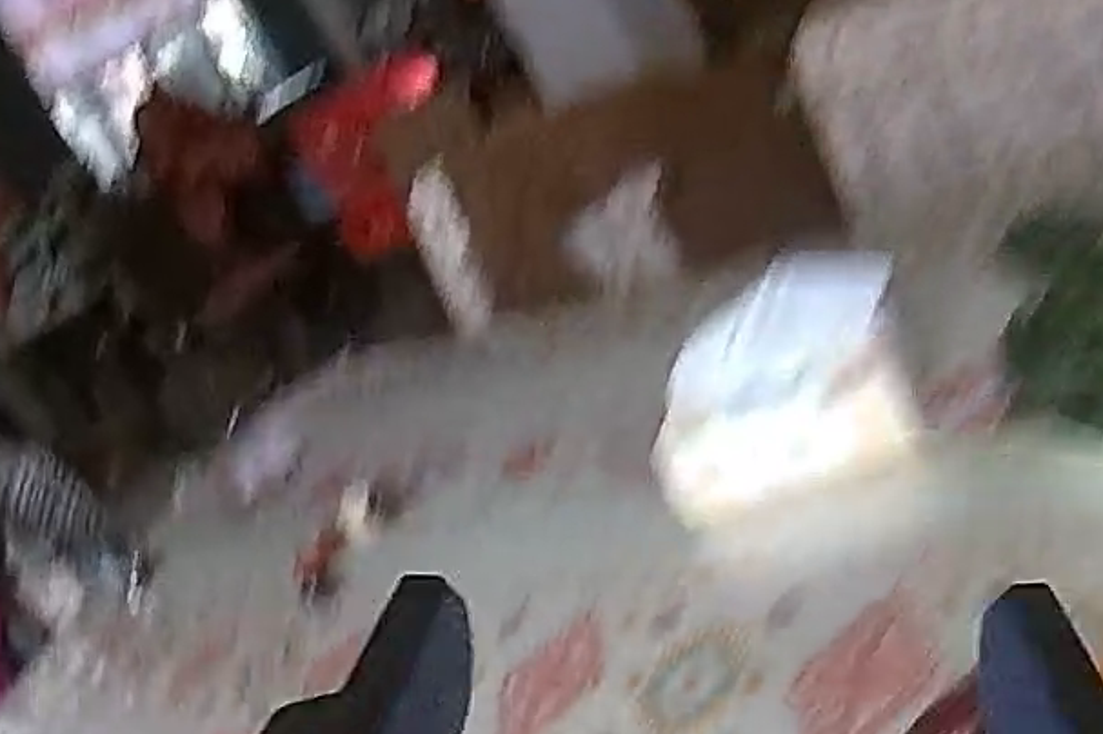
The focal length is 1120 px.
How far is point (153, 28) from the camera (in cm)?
534.1
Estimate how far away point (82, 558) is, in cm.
125.8
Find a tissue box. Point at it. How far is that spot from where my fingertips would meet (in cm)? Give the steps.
Where the fingertips would meet: at (728, 622), depth: about 12.9 cm
Tissue box: at (791, 391), depth: about 57.4 cm
Forward = object depth - fingertip depth = 57.4 - 12.9 = 44.5 cm
Right of the fingertips: about 3.6 cm
Down from the fingertips: about 0.3 cm
Distance = sqrt(forward^2 + right^2 + down^2) = sqrt(44.5^2 + 3.6^2 + 0.3^2) = 44.6 cm
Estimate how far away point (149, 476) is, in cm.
347.2
